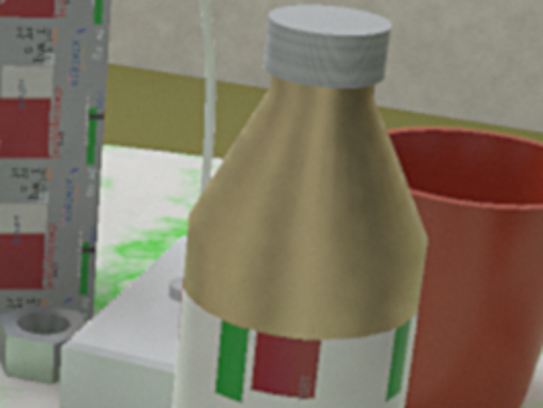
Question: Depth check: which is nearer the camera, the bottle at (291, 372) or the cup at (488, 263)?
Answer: The bottle.

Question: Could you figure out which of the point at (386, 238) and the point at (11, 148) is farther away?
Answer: The point at (11, 148).

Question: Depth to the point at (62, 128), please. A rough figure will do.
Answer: 61 centimetres.

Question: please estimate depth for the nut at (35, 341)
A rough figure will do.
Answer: 58 centimetres.

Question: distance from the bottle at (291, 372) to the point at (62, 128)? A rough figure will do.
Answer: 25 centimetres.

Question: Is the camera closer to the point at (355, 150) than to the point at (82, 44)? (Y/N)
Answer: Y.

